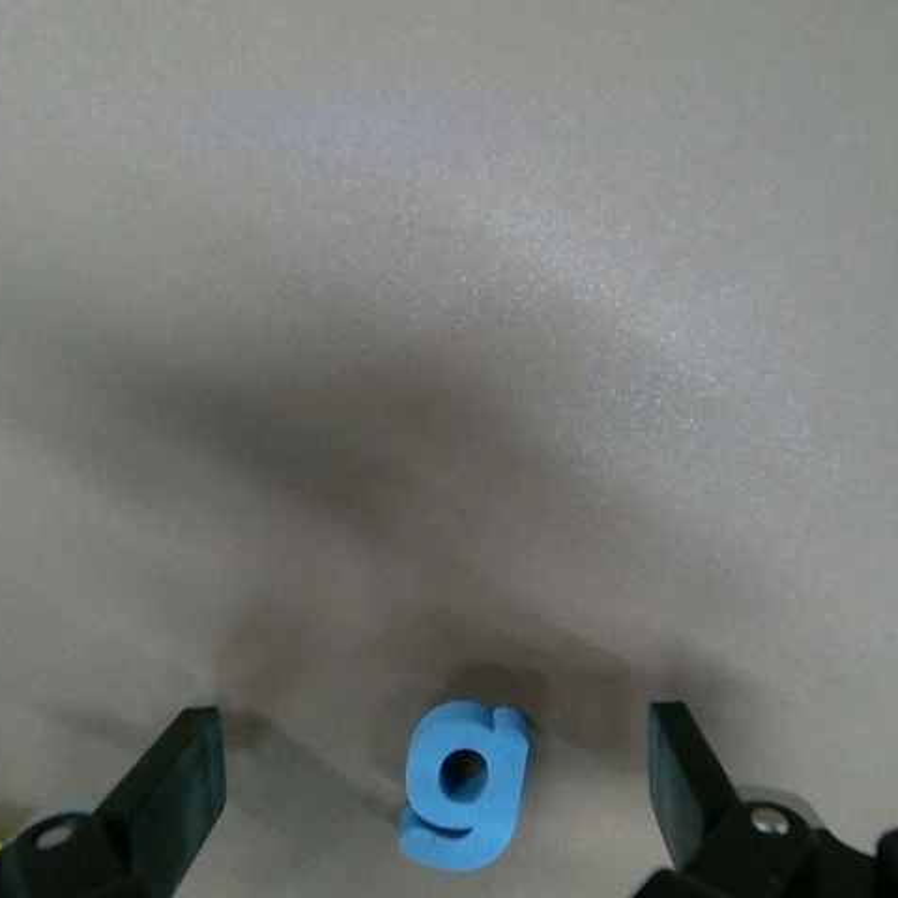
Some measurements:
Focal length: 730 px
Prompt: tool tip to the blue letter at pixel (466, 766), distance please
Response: 1.7 cm

